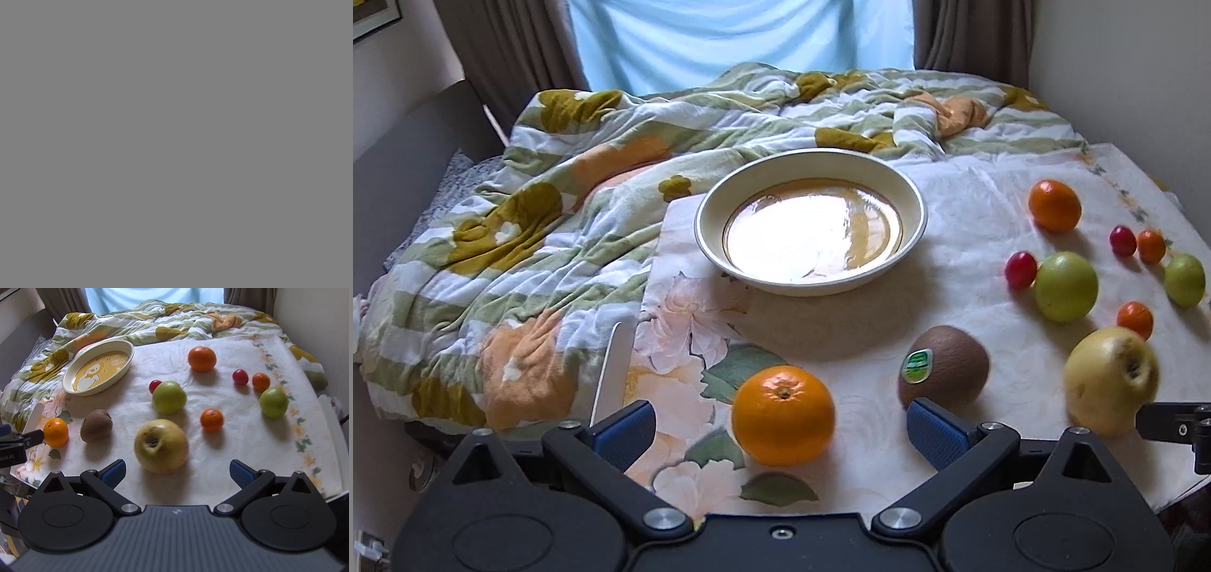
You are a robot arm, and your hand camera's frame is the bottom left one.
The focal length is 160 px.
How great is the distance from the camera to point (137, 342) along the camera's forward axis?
73.0 centimetres

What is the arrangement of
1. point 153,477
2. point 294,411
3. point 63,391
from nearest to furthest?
point 153,477, point 294,411, point 63,391

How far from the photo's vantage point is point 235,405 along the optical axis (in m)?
0.26

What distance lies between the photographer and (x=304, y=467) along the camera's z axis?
186mm

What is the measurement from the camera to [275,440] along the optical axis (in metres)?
0.22

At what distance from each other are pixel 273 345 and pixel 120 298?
149.6 cm

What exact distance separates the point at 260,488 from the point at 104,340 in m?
0.93

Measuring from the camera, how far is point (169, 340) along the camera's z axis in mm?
706

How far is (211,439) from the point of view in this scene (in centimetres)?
23.6

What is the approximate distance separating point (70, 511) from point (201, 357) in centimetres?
30.3

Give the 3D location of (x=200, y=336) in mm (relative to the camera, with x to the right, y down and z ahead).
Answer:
(104, -367, 631)

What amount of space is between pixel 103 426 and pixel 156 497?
0.13 m

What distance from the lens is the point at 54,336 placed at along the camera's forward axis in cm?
79.6

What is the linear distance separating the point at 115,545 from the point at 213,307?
1.29m

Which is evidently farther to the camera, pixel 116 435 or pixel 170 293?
pixel 170 293

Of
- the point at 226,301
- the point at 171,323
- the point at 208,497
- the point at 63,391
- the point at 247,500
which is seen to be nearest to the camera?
the point at 247,500

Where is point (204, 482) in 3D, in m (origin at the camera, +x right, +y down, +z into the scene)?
(0.037, 0.079, 0.202)

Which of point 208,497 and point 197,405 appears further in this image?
point 197,405

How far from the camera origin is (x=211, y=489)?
195mm

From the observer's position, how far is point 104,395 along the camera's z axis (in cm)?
31.2

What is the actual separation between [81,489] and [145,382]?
26.9cm

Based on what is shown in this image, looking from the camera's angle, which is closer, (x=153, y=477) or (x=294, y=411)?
(x=153, y=477)

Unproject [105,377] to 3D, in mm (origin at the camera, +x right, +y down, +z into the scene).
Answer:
(-159, -100, 335)
